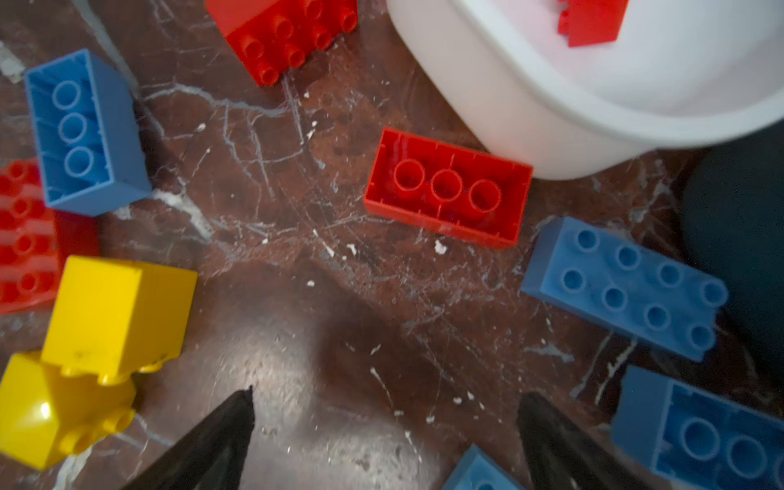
For moving the blue brick at pixel (88,145) to the yellow brick at pixel (118,324), state the direction in the image: up or down.

down

To get the white container at pixel (567,109) over to the yellow brick at pixel (118,324), would it have to go right or left in the image?

left

which direction does the blue brick at pixel (88,145) need to be dragged to reach the white container at pixel (567,109), right or left?

right

Is the yellow brick at pixel (118,324) farther from the camera or closer to it than the white container at pixel (567,109)?

farther

